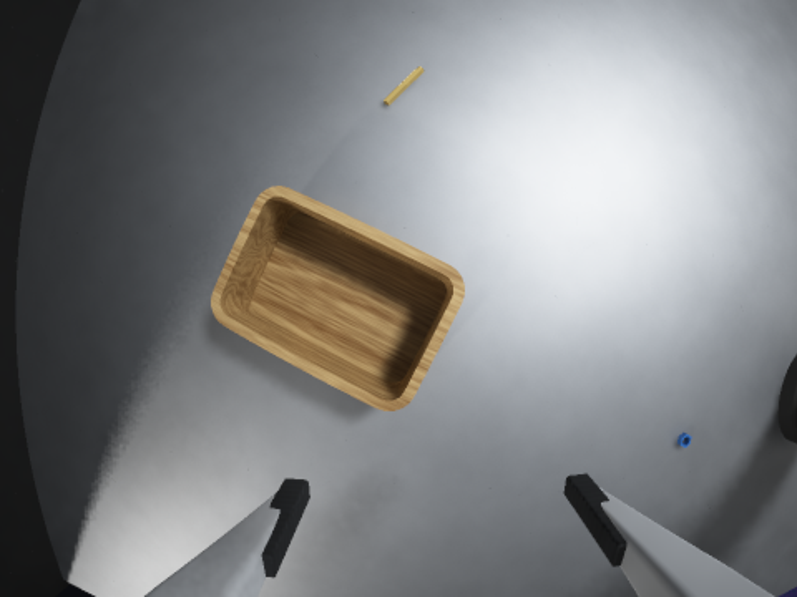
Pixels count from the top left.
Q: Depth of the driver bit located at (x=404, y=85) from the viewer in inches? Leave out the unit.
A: 9.4
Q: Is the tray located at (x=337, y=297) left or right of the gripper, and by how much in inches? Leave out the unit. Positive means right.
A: -2.1
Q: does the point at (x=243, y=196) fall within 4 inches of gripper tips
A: No
